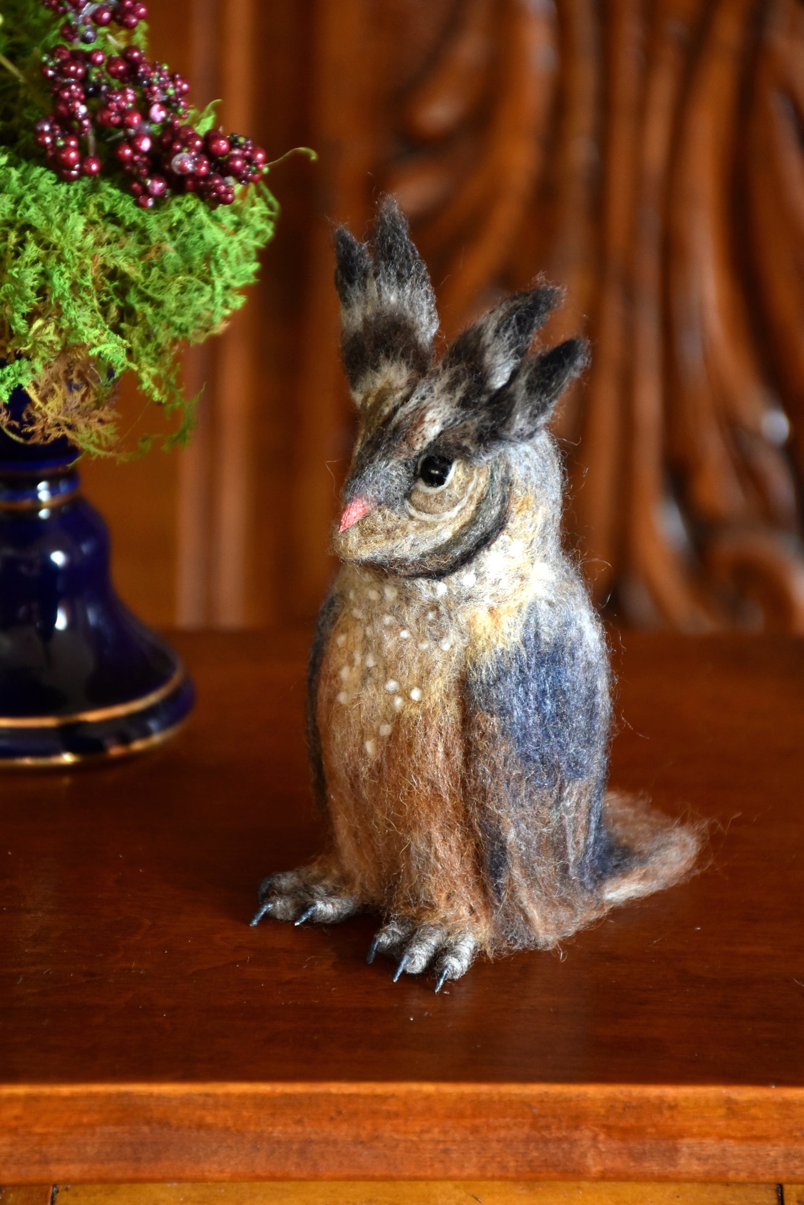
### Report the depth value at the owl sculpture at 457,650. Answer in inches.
17.5

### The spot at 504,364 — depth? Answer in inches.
16.9

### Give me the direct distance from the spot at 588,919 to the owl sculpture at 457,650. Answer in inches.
3.2

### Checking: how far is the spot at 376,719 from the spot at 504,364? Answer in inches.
3.4

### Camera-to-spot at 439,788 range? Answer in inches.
17.7

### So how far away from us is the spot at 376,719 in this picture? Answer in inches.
17.8

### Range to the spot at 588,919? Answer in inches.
18.8

